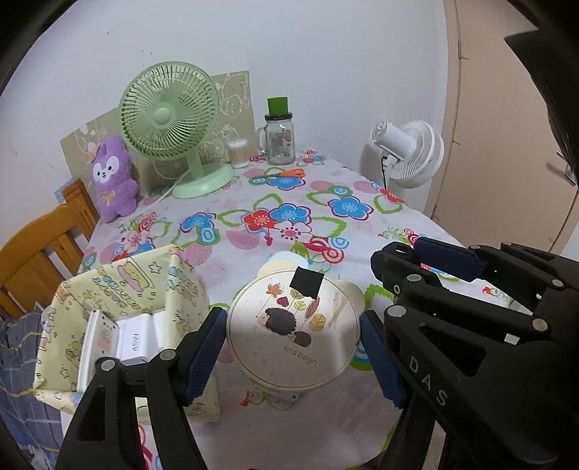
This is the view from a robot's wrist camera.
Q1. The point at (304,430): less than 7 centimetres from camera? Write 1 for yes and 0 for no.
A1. 0

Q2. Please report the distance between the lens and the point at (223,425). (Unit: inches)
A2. 6.1 inches

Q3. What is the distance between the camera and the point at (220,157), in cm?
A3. 60.9 centimetres

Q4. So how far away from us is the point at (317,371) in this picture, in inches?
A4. 3.9 inches

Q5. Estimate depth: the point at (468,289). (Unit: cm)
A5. 24.0 centimetres

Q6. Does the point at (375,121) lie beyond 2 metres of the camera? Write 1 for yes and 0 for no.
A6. 0

